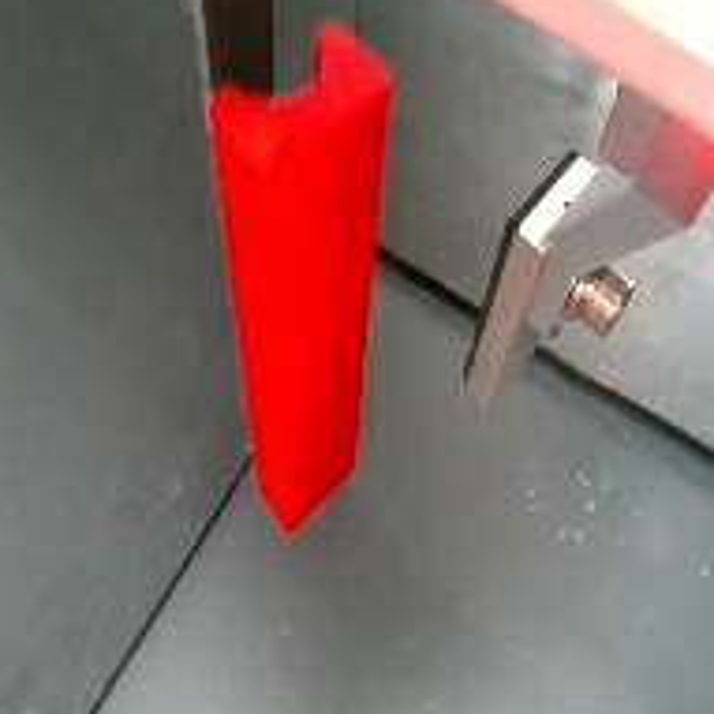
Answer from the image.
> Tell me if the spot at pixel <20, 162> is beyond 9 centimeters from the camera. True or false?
true
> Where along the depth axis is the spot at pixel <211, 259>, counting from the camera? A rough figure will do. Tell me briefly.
Depth: 24 centimeters.
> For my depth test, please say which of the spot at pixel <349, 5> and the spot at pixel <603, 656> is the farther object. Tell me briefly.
The spot at pixel <349, 5>, by depth.
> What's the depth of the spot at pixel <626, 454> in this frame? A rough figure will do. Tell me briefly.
Maybe 27 centimeters.
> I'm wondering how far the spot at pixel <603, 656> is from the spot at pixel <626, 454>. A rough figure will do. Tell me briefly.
Around 7 centimeters.
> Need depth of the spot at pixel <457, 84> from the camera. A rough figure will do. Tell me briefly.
Somewhere near 29 centimeters.
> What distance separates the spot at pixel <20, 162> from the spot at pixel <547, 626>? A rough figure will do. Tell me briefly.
Around 23 centimeters, point to point.
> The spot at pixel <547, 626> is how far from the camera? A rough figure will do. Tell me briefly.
Close to 24 centimeters.
